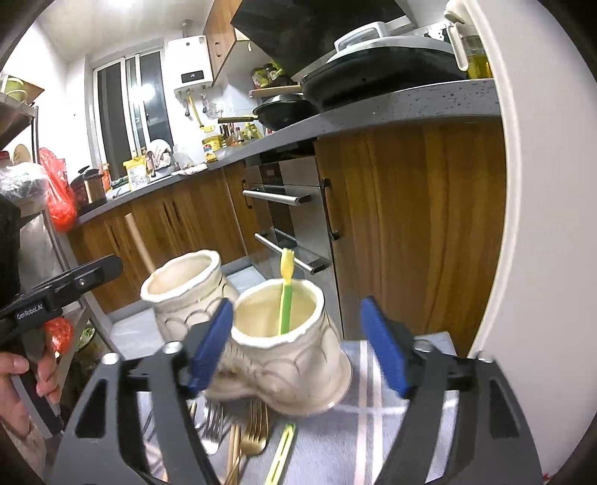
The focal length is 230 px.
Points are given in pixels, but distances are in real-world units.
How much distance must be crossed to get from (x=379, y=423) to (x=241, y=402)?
14.9 cm

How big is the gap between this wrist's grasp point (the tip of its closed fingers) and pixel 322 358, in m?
0.060

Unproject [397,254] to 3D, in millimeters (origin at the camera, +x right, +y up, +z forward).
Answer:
(190, -18, 399)

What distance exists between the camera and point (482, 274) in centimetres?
24.6

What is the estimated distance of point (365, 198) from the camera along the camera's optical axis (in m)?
0.423

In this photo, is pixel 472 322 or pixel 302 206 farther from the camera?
pixel 302 206

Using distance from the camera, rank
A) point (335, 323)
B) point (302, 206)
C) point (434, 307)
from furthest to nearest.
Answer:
1. point (335, 323)
2. point (302, 206)
3. point (434, 307)

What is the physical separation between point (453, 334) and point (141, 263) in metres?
1.619

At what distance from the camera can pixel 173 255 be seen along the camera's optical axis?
1379 millimetres

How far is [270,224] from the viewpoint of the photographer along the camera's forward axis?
38.04 inches

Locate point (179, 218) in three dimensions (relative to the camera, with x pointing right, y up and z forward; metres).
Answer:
(-0.755, 0.171, 1.341)

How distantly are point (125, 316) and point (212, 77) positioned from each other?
6.693 ft

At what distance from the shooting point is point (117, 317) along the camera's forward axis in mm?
1253

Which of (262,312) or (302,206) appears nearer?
(262,312)

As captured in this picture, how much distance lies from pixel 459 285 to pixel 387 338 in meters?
0.303

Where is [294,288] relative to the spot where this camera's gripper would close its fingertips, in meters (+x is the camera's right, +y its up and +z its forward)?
(-0.002, -0.001, 0.067)

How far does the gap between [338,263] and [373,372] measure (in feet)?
1.315

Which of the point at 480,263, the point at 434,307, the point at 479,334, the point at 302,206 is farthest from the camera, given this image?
the point at 302,206

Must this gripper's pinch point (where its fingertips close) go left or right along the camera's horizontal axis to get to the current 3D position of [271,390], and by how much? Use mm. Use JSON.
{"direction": "left", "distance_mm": 21}

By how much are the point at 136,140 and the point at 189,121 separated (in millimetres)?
546

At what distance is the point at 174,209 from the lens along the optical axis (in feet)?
4.297

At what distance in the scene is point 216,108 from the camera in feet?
5.550

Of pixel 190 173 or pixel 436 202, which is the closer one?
pixel 436 202

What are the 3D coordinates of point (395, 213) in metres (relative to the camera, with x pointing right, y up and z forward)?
(0.173, 0.054, 0.369)

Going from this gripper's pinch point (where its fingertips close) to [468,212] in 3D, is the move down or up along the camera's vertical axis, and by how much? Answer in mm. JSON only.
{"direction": "up", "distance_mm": 80}

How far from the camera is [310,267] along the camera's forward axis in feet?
2.194

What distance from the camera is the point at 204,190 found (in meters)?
1.382
